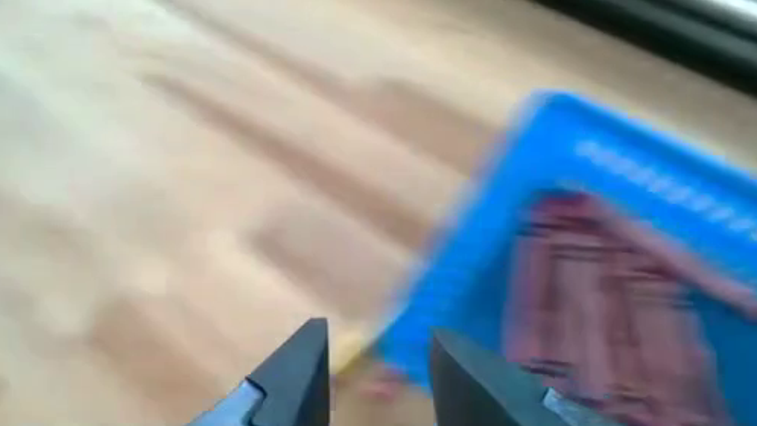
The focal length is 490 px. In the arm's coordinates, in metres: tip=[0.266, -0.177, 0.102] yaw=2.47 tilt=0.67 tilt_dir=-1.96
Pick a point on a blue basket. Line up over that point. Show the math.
Blue basket: pixel (747, 225)
Where the gripper would land: (417, 362)
Gap right in the picture: about 0.110 m
Gap up in the picture: about 0.044 m
Picture right, in the arm's axes = (cos(yaw), sin(yaw)) = (cos(2.47), sin(2.47)) = (-0.783, 0.622)
Picture up, in the arm's axes = (-sin(yaw), cos(yaw)) = (-0.622, -0.783)
Move = gap right * picture right + gap up * picture up = 0.110 * (-0.783, 0.622) + 0.044 * (-0.622, -0.783) = (-0.113, 0.034) m
Goal = tip + move = (0.266, -0.177) + (-0.113, 0.034) = (0.153, -0.143) m
Distance to move = sqrt((-0.113)^2 + 0.034^2) = 0.118 m
Lined up to begin with (within 0.02 m)? 0.118 >= 0.02, so no
